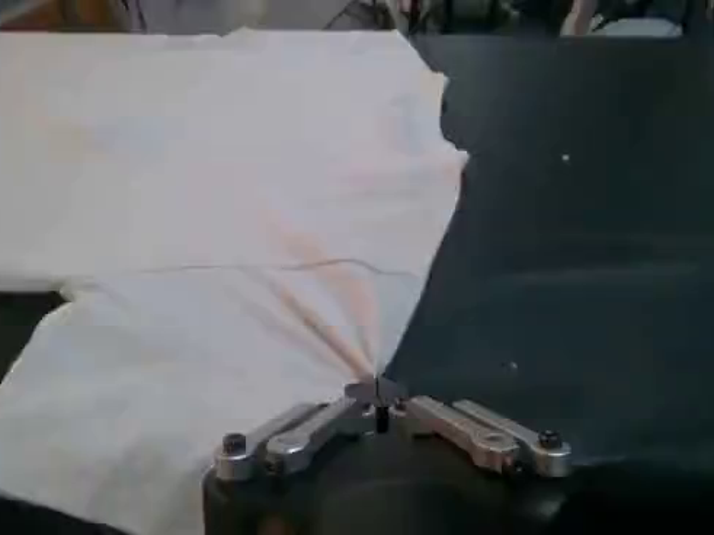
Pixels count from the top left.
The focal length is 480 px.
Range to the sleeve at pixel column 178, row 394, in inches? 8.4 in
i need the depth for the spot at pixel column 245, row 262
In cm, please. 29.3 cm
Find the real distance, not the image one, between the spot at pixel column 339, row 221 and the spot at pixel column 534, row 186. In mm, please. 152 mm
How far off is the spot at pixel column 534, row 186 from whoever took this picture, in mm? 358 mm
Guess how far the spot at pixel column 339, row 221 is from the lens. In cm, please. 32.5 cm
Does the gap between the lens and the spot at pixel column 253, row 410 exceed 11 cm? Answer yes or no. yes
